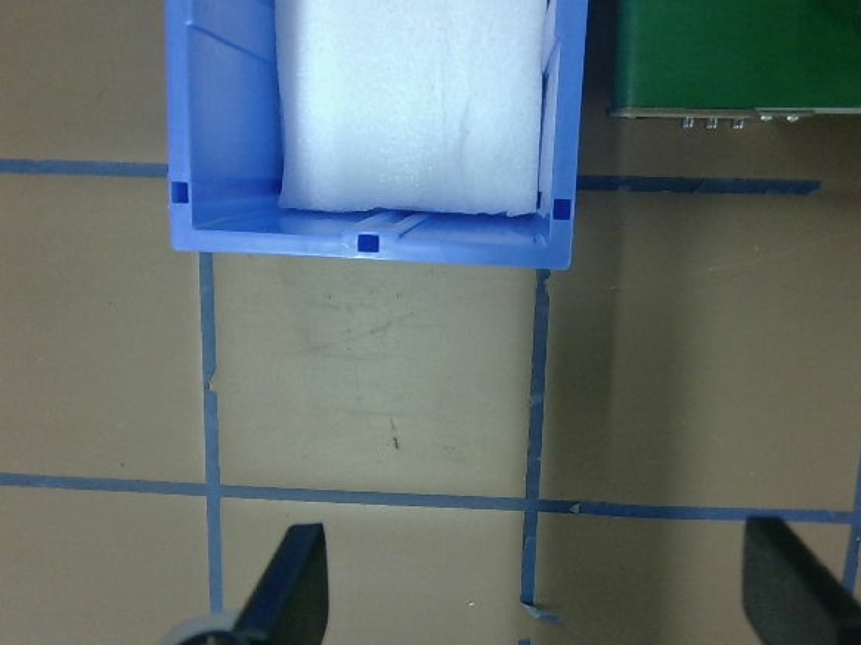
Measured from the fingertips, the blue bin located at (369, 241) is 0.205 metres away.
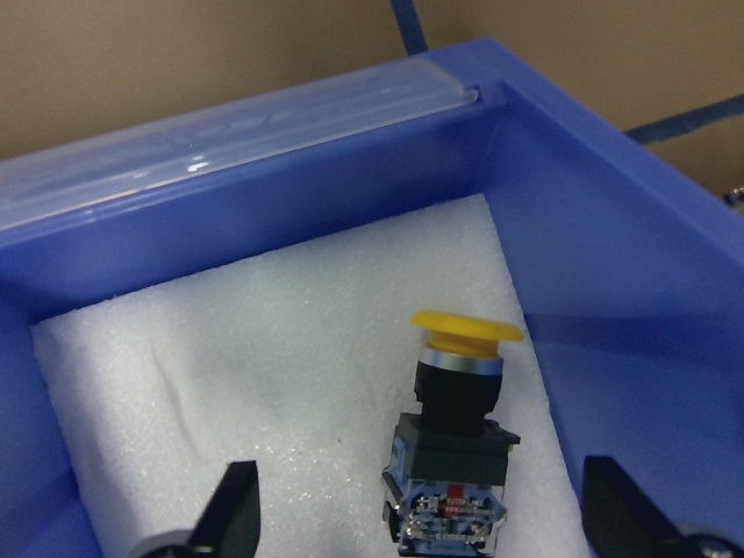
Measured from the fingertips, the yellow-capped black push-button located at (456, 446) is 0.019 metres away.
